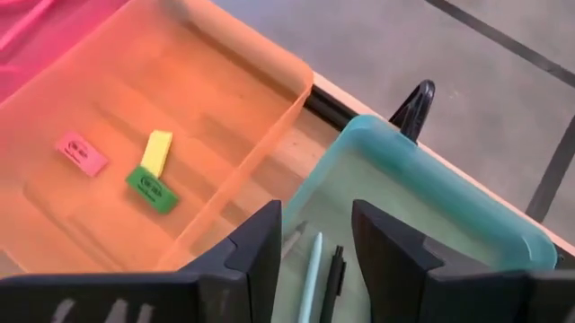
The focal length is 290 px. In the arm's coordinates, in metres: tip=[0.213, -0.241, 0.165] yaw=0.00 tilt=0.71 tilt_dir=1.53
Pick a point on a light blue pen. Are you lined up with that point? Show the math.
Light blue pen: pixel (316, 252)
Going straight down, the gripper lands at: (299, 246)
Offset right in the picture ≈ 0.017 m
Offset up in the picture ≈ -0.006 m
Picture right, in the arm's axes = (cos(yaw), sin(yaw)) = (cos(0.00), sin(0.00)) = (1.000, 0.000)
Picture up, in the arm's axes = (-sin(yaw), cos(yaw)) = (0.000, 1.000)
Move = offset right × picture right + offset up × picture up = 0.017 × (1.000, 0.000) + (-0.006) × (0.000, 1.000) = (0.017, -0.006) m
New position = tip + move = (0.213, -0.241) + (0.017, -0.006) = (0.230, -0.247) m
Length of the move = √(0.017² + (-0.006)²) = 0.018 m
Lined up (within 0.02 m)? 0.018 < 0.02, so yes
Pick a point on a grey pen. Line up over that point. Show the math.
Grey pen: pixel (292, 239)
Going straight down, the gripper lands at: (299, 246)
Offset right in the picture ≈ -0.006 m
Offset up in the picture ≈ 0.007 m
Picture right, in the arm's axes = (cos(yaw), sin(yaw)) = (cos(0.00), sin(0.00)) = (1.000, 0.000)
Picture up, in the arm's axes = (-sin(yaw), cos(yaw)) = (0.000, 1.000)
Move = offset right × picture right + offset up × picture up = -0.006 × (1.000, 0.000) + 0.007 × (0.000, 1.000) = (-0.006, 0.007) m
New position = tip + move = (0.213, -0.241) + (-0.006, 0.007) = (0.207, -0.234) m
Length of the move = √((-0.006)² + 0.007²) = 0.009 m
Lined up to begin with (within 0.02 m)? 0.009 < 0.02, so yes
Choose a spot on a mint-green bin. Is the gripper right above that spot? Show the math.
Mint-green bin: pixel (374, 169)
Going straight down, the gripper lands at: (299, 246)
Offset right in the picture ≈ 0.078 m
Offset up in the picture ≈ 0.077 m
Picture right, in the arm's axes = (cos(yaw), sin(yaw)) = (cos(0.00), sin(0.00)) = (1.000, 0.000)
Picture up, in the arm's axes = (-sin(yaw), cos(yaw)) = (0.000, 1.000)
Move = offset right × picture right + offset up × picture up = 0.078 × (1.000, 0.000) + 0.077 × (0.000, 1.000) = (0.078, 0.077) m
New position = tip + move = (0.213, -0.241) + (0.078, 0.077) = (0.291, -0.164) m
Length of the move = √(0.078² + 0.077²) = 0.110 m
Lined up (within 0.02 m)? 0.110 ≥ 0.02, so no
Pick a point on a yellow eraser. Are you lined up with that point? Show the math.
Yellow eraser: pixel (153, 162)
Going straight down, the gripper lands at: (299, 246)
Offset right in the picture ≈ -0.142 m
Offset up in the picture ≈ 0.076 m
Picture right, in the arm's axes = (cos(yaw), sin(yaw)) = (cos(0.00), sin(0.00)) = (1.000, 0.000)
Picture up, in the arm's axes = (-sin(yaw), cos(yaw)) = (0.000, 1.000)
Move = offset right × picture right + offset up × picture up = -0.142 × (1.000, 0.000) + 0.076 × (0.000, 1.000) = (-0.142, 0.076) m
New position = tip + move = (0.213, -0.241) + (-0.142, 0.076) = (0.071, -0.165) m
Length of the move = √((-0.142)² + 0.076²) = 0.161 m
Lined up (within 0.02 m)? 0.161 ≥ 0.02, so no
